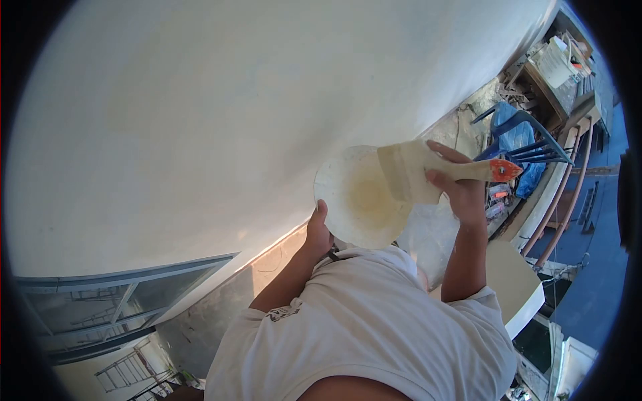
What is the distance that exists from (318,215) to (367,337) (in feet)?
0.860

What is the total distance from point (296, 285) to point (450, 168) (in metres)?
0.338

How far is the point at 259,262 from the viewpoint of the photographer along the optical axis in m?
1.480

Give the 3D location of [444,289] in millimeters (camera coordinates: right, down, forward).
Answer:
(241, 172, 323)

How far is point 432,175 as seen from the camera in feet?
0.808

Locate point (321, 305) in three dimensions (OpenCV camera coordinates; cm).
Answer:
(0.0, 14.7, 26.3)

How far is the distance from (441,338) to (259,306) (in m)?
0.331

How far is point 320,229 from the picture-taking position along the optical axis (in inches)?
15.93

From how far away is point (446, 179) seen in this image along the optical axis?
23.6 cm

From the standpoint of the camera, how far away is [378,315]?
0.699 feet

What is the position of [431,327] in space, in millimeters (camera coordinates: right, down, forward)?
(125, 143, 176)

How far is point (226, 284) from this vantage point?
148.4cm

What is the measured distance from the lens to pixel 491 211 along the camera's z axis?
3.430ft

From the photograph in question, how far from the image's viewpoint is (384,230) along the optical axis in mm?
429

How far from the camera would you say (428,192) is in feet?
0.890
